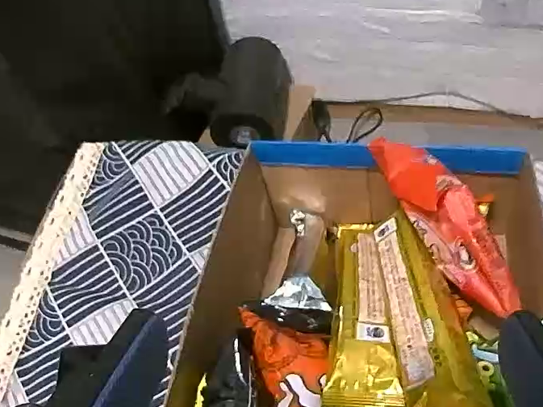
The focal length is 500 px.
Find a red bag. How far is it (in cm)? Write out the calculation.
Location: (455, 225)
Opposite edges: (423, 239), (479, 205)
Apparent span = √((479 − 423)² + (239 − 205)²) = 66 px
True span ≈ 4.3 cm
Depth = focal length × true span / apparent span = 500 × 4.3 / 66 = 32.6 cm
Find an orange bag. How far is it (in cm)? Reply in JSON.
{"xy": [309, 403], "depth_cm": 25.9}
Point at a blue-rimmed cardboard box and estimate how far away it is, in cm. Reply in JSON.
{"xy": [320, 153], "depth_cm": 39.5}
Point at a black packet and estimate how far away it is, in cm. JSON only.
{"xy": [223, 403], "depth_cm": 27.2}
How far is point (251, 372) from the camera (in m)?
0.29
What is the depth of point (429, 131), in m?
1.03
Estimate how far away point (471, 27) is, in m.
0.87
